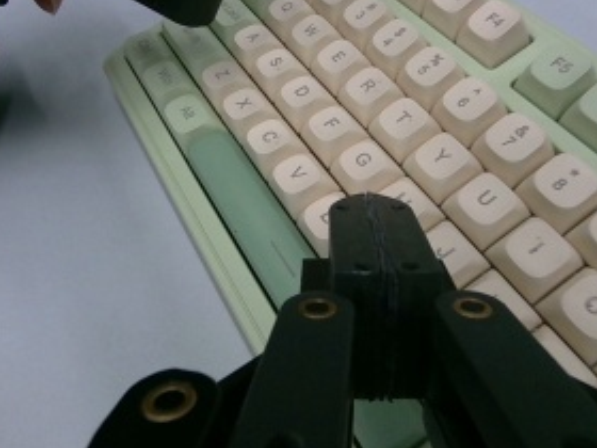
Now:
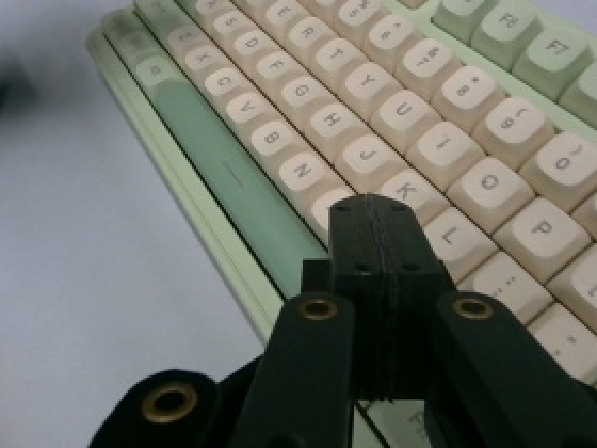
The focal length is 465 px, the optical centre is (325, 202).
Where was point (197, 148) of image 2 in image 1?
[236, 216]
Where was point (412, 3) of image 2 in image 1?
[489, 62]
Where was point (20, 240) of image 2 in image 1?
[20, 291]
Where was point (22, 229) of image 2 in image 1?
[22, 278]
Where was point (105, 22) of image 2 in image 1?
[128, 45]
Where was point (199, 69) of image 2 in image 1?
[238, 116]
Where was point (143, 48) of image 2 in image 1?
[173, 82]
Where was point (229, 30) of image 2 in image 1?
[274, 72]
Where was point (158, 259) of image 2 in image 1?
[181, 333]
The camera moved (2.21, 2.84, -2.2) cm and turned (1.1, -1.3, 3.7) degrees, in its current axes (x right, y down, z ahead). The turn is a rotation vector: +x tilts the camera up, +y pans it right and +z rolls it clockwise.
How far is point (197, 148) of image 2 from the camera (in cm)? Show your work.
In image 1: (236, 216)
Lens distortion: small
Without the rotation = (236, 216) rotated by (-1.1, 1.3, -3.7) degrees = (248, 230)
Parallax in y = 230 - 148 = 82 px
Pixels from centre = 230 - 202 = 28 px
Depth = (focal length * move down - pixels from centre * move ahead) / parallax = (465 * 2.84 - 28 * (-2.2)) / 82 = (1320.6 - (-61.6)) / 82 = 1382.2 / 82 = 16.9 cm
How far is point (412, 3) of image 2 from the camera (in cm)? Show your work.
In image 1: (489, 62)
Lens distortion: small
Without the rotation = (489, 62) rotated by (-1.1, 1.3, -3.7) degrees = (491, 60)
Parallax in x = 491 - 412 = 79 px
Pixels from centre = 491 - 325 = 166 px
Depth = (focal length * move right - pixels from centre * move ahead) / parallax = (465 * 2.21 - 166 * (-2.2)) / 79 = (1027.65 - (-365.2)) / 79 = 1392.85 / 79 = 17.6 cm
